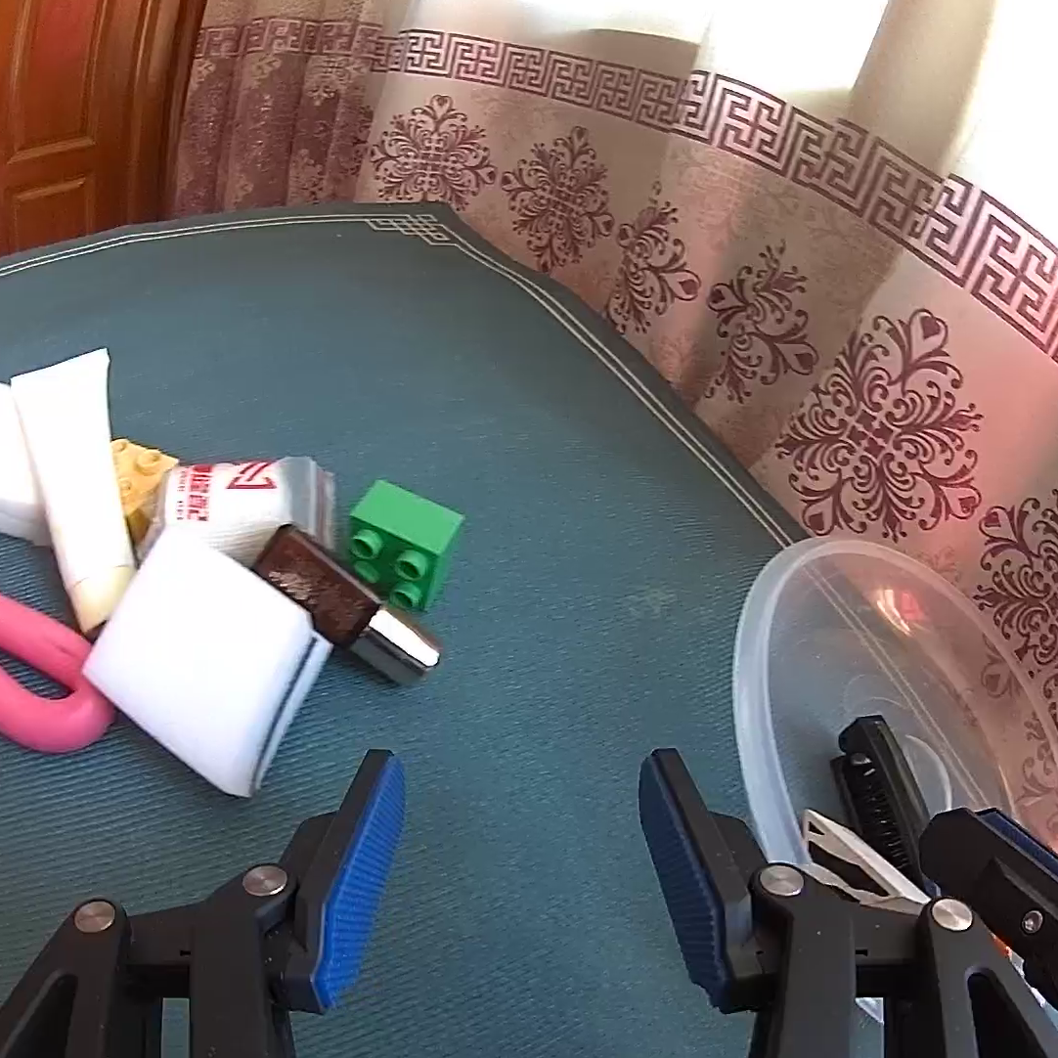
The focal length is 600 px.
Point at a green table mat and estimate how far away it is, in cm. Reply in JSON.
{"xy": [527, 397], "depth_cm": 29.9}
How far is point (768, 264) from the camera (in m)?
0.282
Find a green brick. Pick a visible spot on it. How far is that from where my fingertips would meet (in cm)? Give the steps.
Where the fingertips would meet: at (517, 767), depth ≈ 13.1 cm
Green brick: at (405, 538), depth ≈ 17.7 cm
Ahead = object depth - fingertip depth = 17.7 - 13.1 = 4.6 cm
Right of the fingertips ≈ -3.4 cm
Down from the fingertips ≈ -5.7 cm
Distance = √(ahead² + right² + down²) = √(4.6² + (-3.4)² + (-5.7)²) = 8.1 cm
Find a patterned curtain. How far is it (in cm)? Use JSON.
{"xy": [869, 427], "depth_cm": 25.8}
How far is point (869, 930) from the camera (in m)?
0.067
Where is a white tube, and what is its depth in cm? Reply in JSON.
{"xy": [73, 484], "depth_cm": 14.7}
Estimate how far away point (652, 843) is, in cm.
10.5
